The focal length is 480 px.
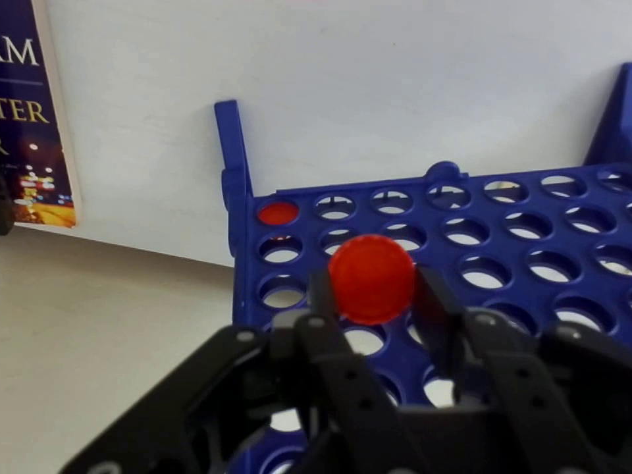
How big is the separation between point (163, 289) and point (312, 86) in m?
0.224

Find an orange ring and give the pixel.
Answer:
(371, 280)

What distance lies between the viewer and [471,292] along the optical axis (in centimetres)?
24.1

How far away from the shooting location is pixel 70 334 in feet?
1.189

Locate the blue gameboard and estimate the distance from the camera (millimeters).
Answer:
(544, 301), 236 millimeters

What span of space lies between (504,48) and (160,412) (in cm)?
30.1

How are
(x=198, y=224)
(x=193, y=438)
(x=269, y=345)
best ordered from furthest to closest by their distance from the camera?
(x=198, y=224)
(x=269, y=345)
(x=193, y=438)

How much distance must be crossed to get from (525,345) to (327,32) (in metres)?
0.228

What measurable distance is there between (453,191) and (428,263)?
69 millimetres

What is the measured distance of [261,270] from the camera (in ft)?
0.828

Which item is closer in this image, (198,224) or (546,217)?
(546,217)

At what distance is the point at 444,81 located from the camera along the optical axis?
318mm

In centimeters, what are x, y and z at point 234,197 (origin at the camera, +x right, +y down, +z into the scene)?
(-5.0, -2.5, 29.5)

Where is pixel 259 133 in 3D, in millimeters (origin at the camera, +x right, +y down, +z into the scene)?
(-39, -71, 329)

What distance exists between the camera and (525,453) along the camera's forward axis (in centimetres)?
7.7

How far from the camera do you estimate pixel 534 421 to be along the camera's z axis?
0.085 metres

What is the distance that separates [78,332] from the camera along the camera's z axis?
366mm

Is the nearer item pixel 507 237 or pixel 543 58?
pixel 507 237

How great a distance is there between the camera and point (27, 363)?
33.5cm
